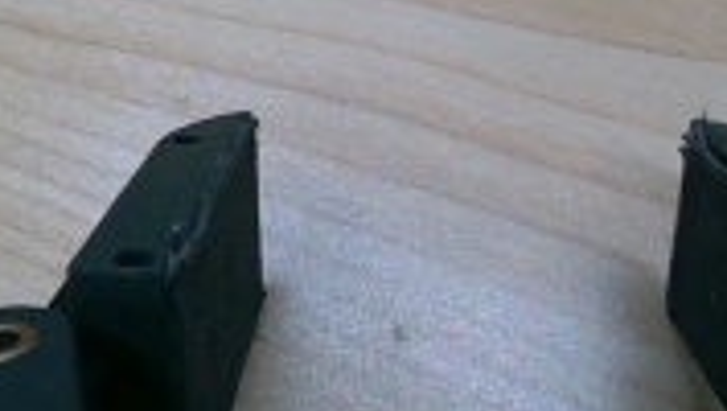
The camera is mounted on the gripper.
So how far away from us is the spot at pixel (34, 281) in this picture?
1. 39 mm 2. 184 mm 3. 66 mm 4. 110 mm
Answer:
4.
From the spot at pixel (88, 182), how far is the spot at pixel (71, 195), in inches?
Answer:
0.1 in
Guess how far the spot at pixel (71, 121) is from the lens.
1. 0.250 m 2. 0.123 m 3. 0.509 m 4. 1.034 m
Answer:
2.
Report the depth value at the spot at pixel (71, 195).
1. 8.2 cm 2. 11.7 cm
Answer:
2.
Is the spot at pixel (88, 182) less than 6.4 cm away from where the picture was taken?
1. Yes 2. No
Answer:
2.
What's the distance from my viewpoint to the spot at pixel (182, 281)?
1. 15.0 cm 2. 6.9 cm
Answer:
2.
